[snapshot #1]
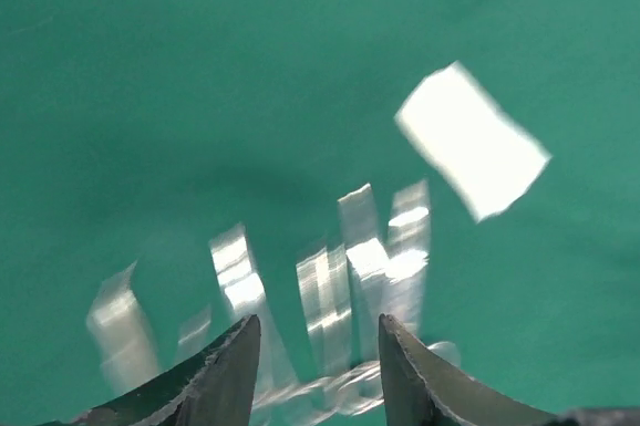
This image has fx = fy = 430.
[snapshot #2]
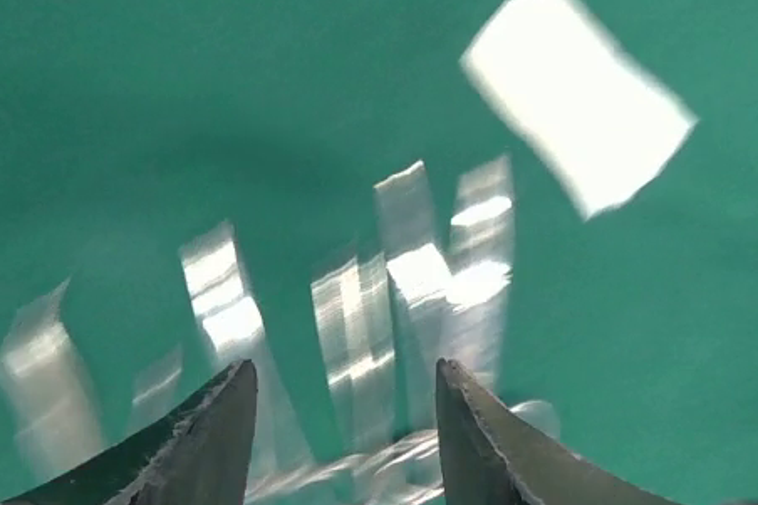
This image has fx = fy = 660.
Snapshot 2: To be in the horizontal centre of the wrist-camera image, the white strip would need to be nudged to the left.
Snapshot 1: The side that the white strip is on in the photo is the right.
